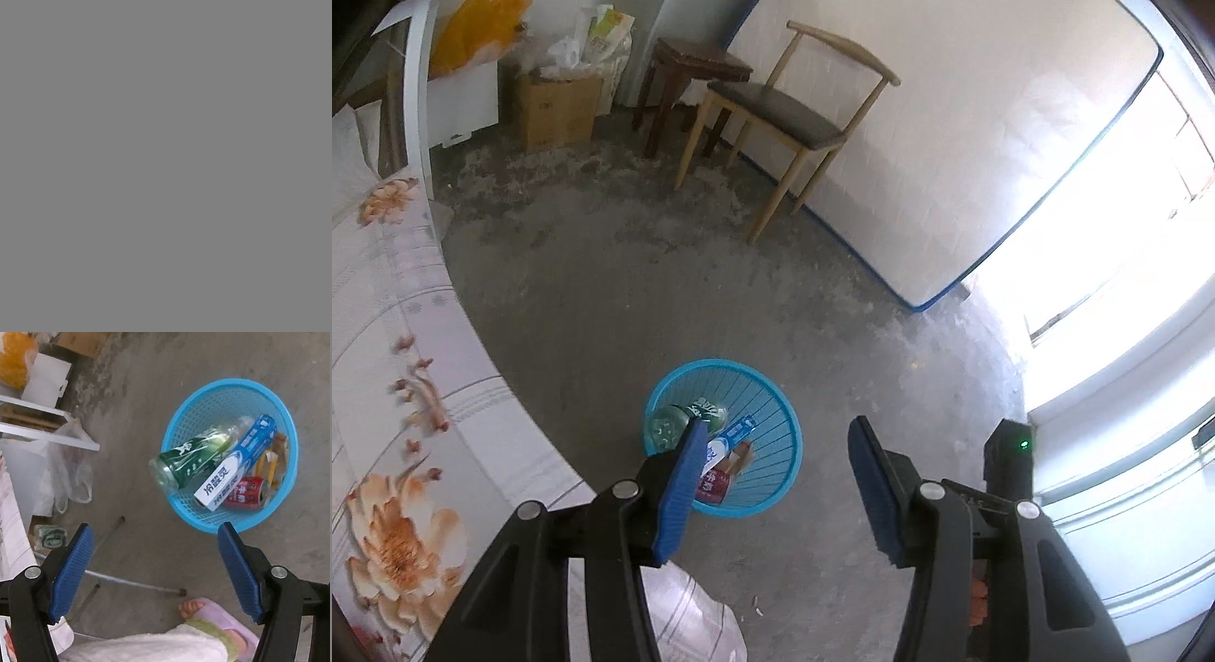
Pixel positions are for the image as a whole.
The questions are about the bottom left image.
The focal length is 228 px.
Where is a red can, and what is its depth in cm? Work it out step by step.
Location: (246, 492)
Opposite edges: (243, 509), (248, 476)
Apparent size = √((248 − 243)² + (509 − 476)²) = 33 px
True size ≈ 5.8 cm
Depth = focal length × true size / apparent size = 228 × 5.8 / 33 = 40.1 cm
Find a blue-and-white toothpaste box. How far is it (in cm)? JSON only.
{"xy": [238, 465], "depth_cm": 35.9}
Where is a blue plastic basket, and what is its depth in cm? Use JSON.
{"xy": [205, 406], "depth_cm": 41.2}
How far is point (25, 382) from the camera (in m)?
1.331
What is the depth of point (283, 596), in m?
0.061
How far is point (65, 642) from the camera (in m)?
0.178
